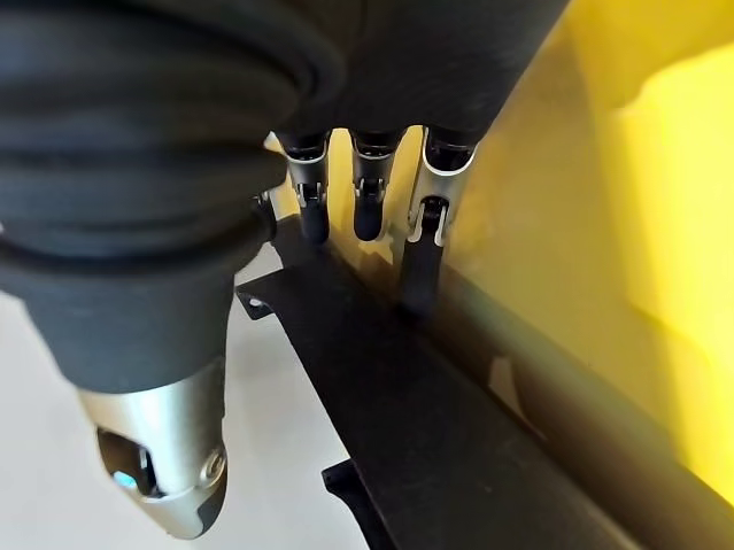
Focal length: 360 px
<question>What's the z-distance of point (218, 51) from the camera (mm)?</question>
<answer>43</answer>
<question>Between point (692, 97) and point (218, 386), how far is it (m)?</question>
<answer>0.109</answer>
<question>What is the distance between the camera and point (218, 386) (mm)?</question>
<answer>78</answer>
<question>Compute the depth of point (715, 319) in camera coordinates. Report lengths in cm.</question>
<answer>7.5</answer>
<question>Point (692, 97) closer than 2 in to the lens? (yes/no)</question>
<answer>No</answer>
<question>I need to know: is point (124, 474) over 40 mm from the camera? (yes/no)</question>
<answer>Yes</answer>
